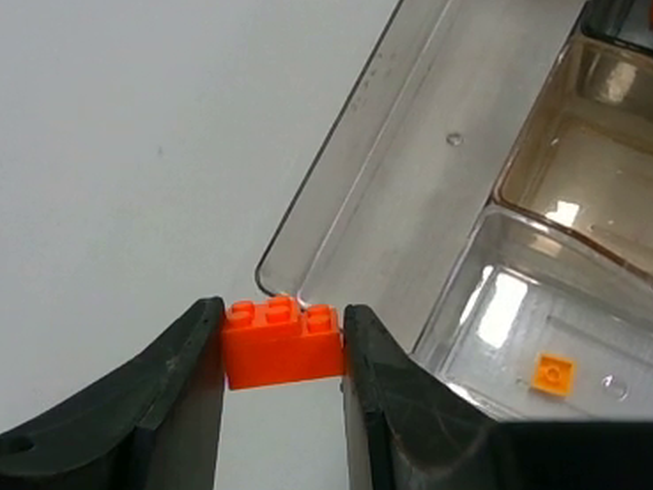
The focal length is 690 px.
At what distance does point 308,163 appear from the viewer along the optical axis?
36.9 cm

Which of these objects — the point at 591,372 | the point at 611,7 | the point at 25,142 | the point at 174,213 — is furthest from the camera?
the point at 25,142

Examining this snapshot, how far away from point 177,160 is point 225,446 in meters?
0.158

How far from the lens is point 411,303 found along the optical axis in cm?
34.0

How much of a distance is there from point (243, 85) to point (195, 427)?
305mm

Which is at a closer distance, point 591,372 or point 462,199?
point 591,372

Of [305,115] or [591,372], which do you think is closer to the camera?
[591,372]

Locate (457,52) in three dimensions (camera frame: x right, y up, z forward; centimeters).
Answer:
(6.9, 10.2, 36.5)

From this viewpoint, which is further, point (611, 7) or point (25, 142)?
point (25, 142)

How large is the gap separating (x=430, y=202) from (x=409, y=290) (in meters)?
0.046

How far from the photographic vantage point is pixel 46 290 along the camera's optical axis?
38.7 centimetres

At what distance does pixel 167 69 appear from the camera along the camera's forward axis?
40.3 cm

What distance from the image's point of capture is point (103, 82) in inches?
16.20

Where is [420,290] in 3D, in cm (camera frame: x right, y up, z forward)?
(4.6, -2.2, 34.1)

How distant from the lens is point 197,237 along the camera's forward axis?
0.374 m

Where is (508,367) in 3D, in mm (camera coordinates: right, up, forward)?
(85, -57, 323)

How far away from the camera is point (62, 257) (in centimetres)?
38.9

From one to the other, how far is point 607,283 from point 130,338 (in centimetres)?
23.9

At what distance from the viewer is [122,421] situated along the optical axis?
0.083 m

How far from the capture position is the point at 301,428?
338mm

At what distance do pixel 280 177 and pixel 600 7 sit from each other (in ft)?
0.570

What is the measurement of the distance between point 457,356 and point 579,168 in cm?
10.9

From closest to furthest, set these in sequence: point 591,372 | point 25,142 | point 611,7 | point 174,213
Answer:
point 591,372 < point 611,7 < point 174,213 < point 25,142
